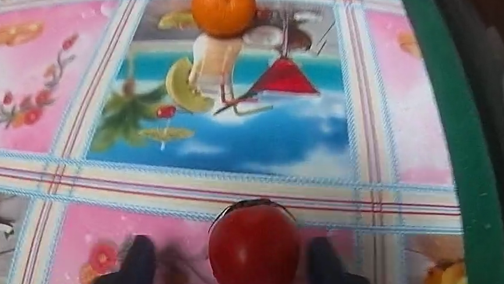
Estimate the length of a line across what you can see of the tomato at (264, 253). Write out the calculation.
Actual span ≈ 3.0 cm
Edges: (208, 250), (299, 255)
Apparent span = √((299 − 208)² + (255 − 250)²) = 91 px
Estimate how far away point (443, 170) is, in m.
0.14
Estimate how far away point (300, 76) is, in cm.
17.8
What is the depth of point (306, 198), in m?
0.14
